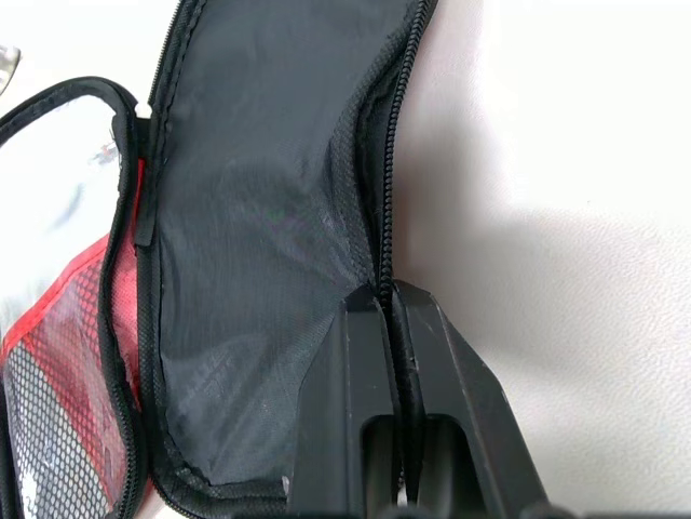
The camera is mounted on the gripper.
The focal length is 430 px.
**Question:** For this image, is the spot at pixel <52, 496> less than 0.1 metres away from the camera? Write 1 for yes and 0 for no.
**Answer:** 0

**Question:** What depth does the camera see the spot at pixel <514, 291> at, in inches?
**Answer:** approx. 4 inches

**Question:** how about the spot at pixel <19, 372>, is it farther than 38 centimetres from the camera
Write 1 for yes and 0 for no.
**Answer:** 0

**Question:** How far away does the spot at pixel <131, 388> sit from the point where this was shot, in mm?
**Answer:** approx. 157 millimetres

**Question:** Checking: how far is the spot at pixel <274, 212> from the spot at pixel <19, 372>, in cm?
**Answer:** approx. 14 centimetres

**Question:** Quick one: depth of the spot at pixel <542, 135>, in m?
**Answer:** approx. 0.11 metres

